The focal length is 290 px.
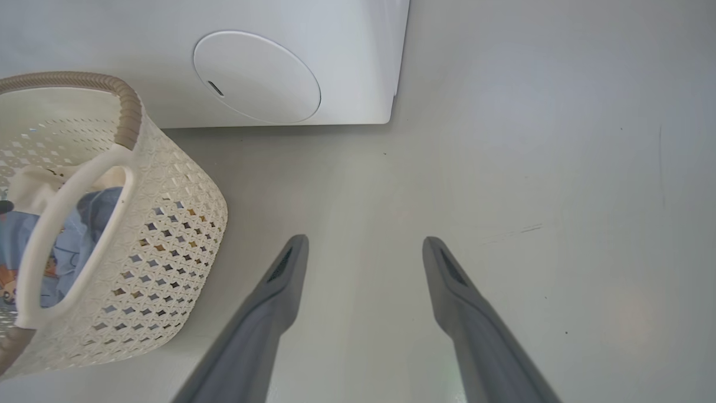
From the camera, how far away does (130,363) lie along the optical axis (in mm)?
259

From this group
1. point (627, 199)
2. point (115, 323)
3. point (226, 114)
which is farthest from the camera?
point (226, 114)

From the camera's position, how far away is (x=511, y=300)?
0.681 ft

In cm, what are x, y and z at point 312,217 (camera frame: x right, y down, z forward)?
(-4.2, 1.5, 27.1)

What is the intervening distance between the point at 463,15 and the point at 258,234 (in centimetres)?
33.6

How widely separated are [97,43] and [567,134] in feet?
1.328

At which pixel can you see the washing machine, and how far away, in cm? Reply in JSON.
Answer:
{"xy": [96, 32], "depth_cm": 21.2}

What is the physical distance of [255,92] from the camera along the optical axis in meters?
0.257

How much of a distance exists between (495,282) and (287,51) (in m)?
0.231

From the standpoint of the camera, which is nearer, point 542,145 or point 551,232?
point 551,232

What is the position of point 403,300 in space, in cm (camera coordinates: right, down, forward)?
(3.6, 7.7, 22.5)

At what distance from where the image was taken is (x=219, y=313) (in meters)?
0.257

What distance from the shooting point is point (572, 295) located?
200 mm

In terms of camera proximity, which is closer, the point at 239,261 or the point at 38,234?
the point at 38,234

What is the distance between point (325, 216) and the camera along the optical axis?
26.9 cm

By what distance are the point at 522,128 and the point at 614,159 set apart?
7.4cm

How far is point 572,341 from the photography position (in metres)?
0.189

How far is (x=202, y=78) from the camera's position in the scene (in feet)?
0.819
